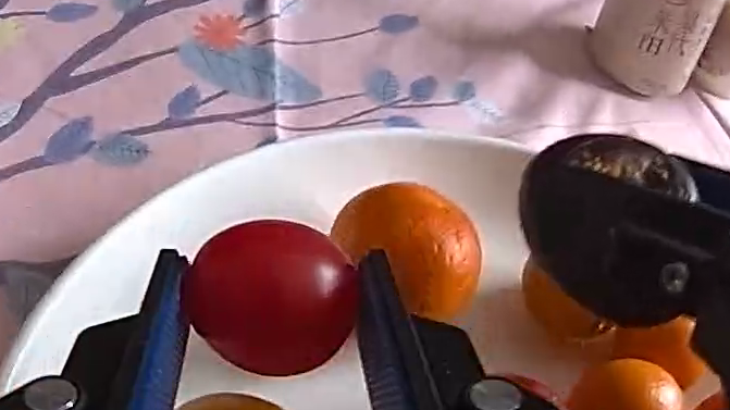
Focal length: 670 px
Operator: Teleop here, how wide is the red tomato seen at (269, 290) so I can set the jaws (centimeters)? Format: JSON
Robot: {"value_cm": 2.9}
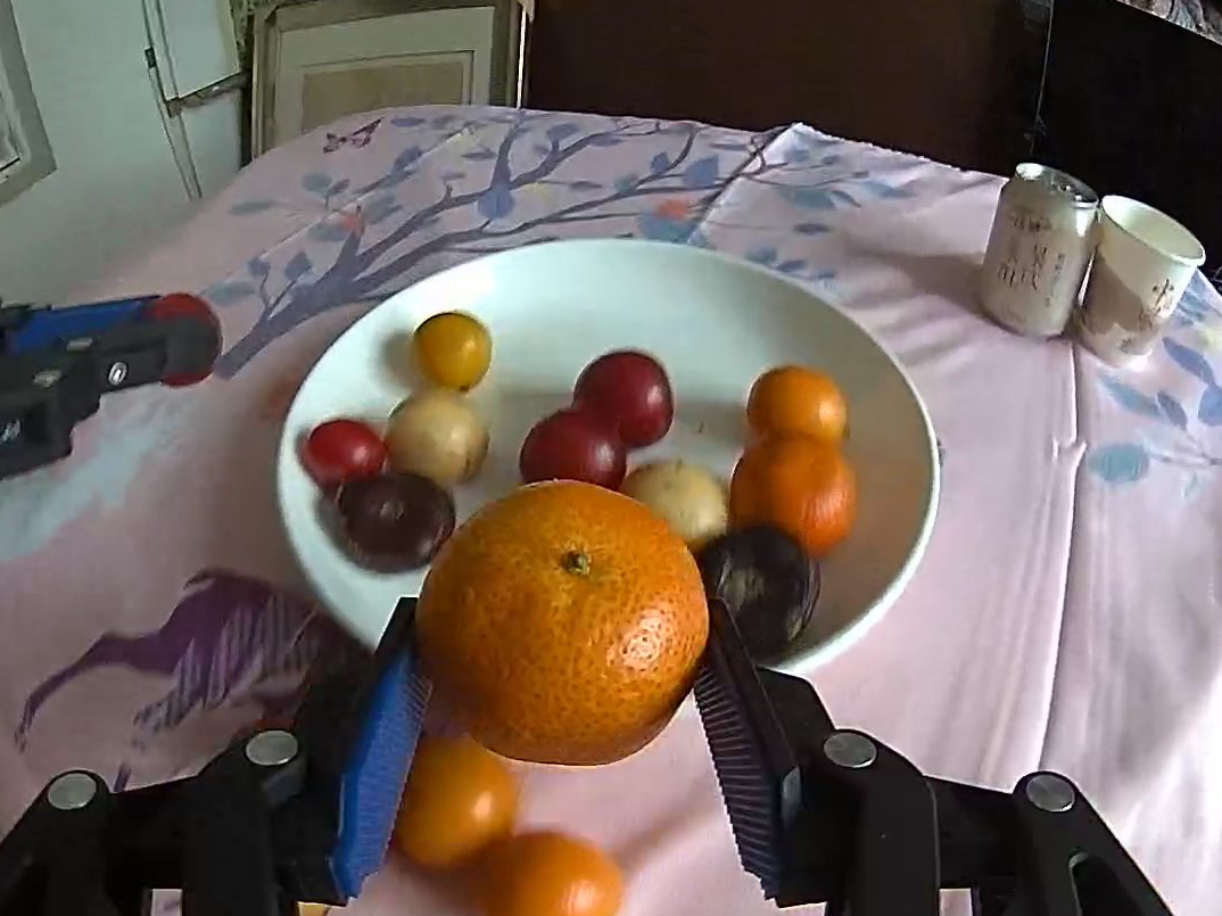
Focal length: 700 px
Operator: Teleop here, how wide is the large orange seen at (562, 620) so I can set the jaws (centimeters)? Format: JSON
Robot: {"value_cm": 4.4}
